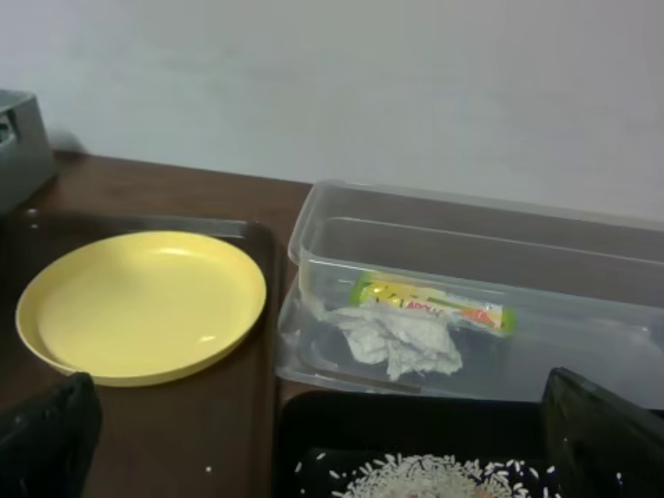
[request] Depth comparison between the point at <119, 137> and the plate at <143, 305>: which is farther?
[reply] The point at <119, 137> sits farther back.
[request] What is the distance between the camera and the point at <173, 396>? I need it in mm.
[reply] Estimated at 292mm.
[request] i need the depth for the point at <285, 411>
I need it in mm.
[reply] I'd estimate 271mm.
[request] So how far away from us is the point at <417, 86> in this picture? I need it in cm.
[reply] 53.9cm or so.
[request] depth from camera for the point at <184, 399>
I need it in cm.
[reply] The camera is 29.2cm from the point at <184, 399>.
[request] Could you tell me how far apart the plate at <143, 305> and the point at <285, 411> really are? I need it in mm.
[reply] That's roughly 165mm.
